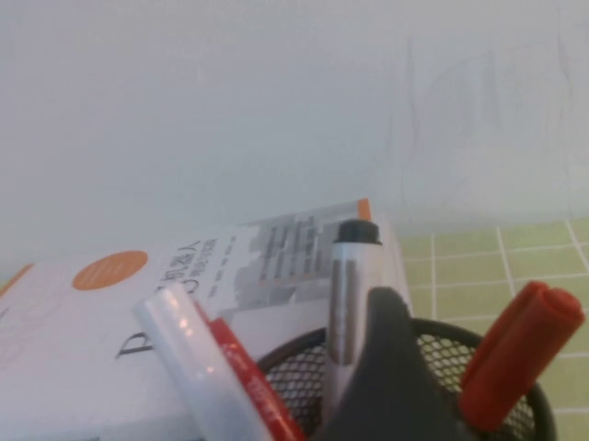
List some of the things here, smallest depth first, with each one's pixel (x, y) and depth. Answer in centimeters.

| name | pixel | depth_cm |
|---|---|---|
| red marker | [540, 320] | 13.4 |
| white marker | [216, 400] | 14.6 |
| red marker | [271, 409] | 15.8 |
| white marker | [357, 250] | 17.9 |
| white box | [76, 364] | 28.7 |

